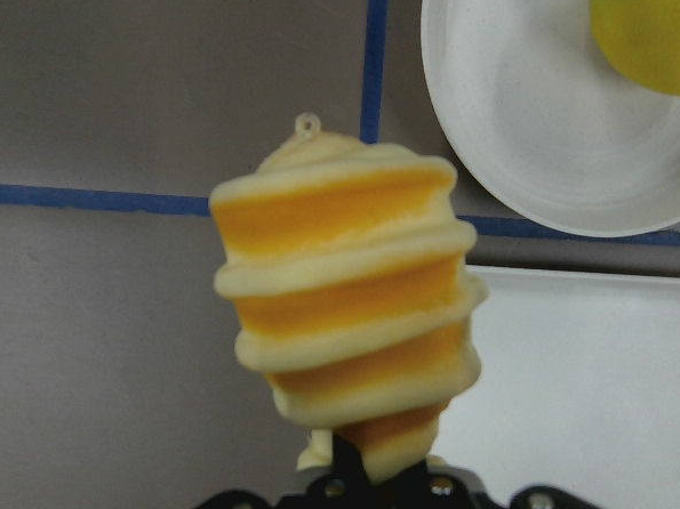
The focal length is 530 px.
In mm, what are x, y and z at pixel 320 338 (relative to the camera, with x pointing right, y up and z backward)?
(-4, -18, -111)

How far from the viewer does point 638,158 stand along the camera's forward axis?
0.28 meters

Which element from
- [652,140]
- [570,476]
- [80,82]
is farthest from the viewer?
[570,476]

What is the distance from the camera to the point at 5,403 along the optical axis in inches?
11.27

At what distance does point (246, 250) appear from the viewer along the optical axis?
0.375ft

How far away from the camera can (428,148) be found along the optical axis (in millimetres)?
282

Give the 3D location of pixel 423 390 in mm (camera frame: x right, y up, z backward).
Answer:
(18, -30, -117)

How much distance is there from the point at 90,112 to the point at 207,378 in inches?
5.98

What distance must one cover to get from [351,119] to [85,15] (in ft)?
0.46

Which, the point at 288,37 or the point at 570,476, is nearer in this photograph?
the point at 288,37

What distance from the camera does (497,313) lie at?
0.30 meters

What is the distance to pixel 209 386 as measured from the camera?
294 mm

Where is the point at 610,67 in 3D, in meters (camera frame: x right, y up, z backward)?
(0.139, 0.096, -0.274)

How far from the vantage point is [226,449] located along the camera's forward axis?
0.30 m

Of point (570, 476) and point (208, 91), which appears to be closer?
point (208, 91)

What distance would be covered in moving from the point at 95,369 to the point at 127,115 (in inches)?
5.38

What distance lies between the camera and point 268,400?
299 mm

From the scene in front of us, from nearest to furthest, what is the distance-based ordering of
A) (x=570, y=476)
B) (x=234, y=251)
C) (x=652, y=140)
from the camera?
(x=234, y=251)
(x=652, y=140)
(x=570, y=476)

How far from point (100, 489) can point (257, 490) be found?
0.09m

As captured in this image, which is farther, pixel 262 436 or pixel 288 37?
pixel 262 436

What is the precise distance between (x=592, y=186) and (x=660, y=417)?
0.15 meters

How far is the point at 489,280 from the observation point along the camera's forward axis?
11.57 inches

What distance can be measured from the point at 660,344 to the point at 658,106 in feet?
0.44
